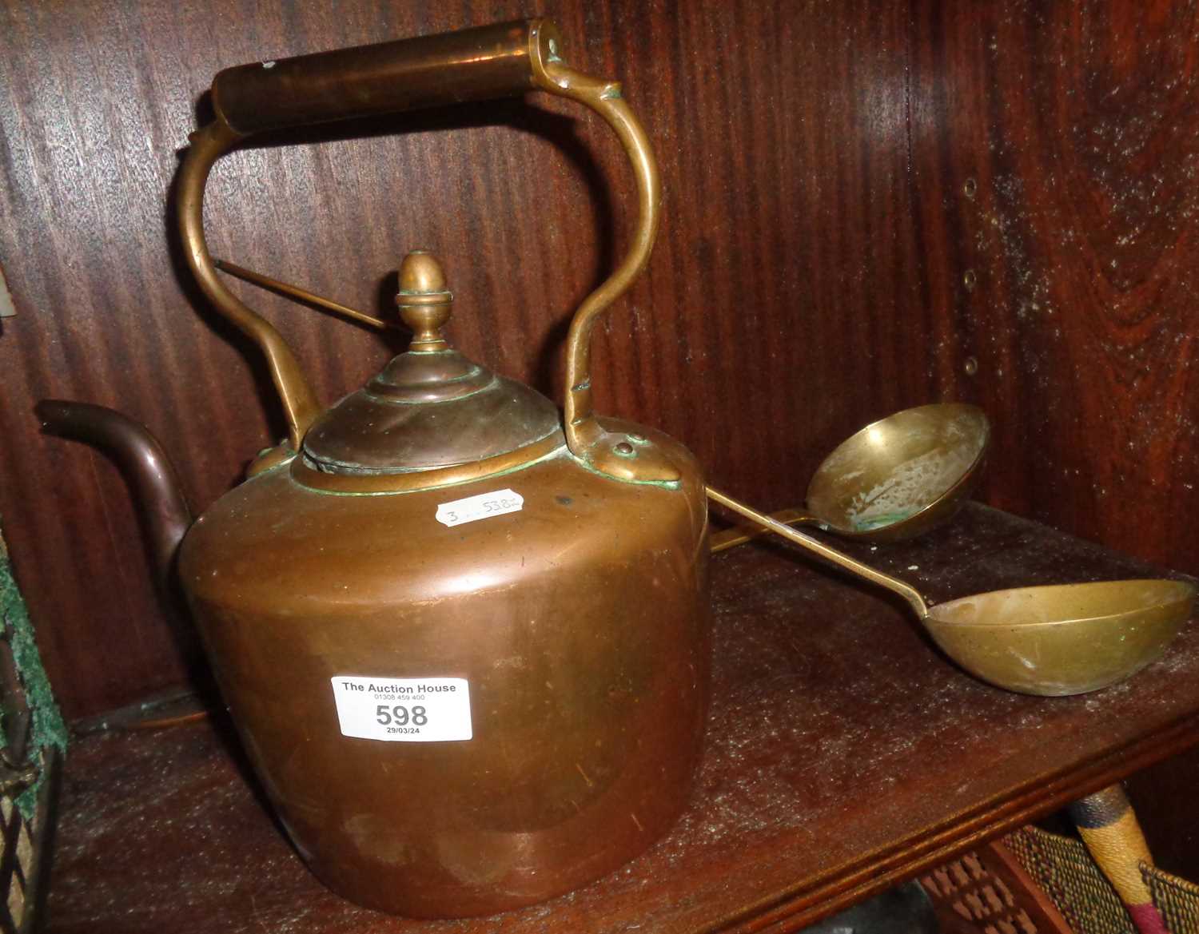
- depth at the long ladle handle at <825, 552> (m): 0.49
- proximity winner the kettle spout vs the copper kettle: copper kettle
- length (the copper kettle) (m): 0.27
